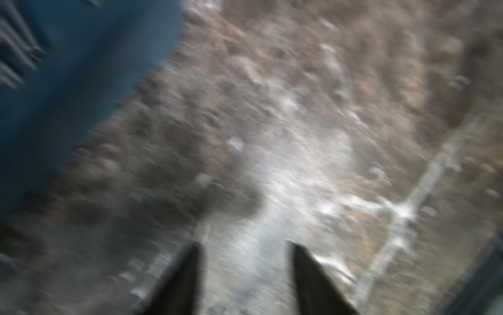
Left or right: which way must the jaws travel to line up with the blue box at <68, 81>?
left
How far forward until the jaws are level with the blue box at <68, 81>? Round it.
approx. 1 inch
